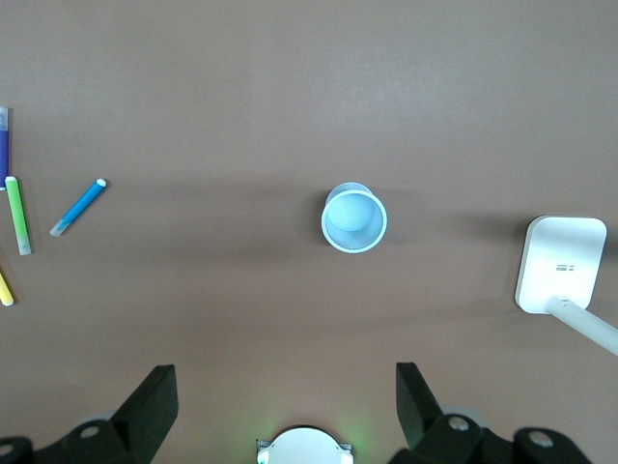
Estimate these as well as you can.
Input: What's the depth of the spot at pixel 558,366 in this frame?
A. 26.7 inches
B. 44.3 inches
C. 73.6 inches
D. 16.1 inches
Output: A. 26.7 inches
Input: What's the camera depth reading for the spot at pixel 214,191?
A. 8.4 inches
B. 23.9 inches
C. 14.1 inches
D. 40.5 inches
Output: B. 23.9 inches
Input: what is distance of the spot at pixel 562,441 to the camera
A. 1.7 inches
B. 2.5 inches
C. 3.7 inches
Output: C. 3.7 inches
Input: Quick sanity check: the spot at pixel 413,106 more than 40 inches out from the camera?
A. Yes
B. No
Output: B. No
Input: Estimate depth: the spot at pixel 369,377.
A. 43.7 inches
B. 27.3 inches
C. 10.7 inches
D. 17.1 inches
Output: B. 27.3 inches
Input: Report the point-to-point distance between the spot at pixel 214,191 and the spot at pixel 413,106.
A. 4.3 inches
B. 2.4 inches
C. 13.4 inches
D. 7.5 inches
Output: C. 13.4 inches
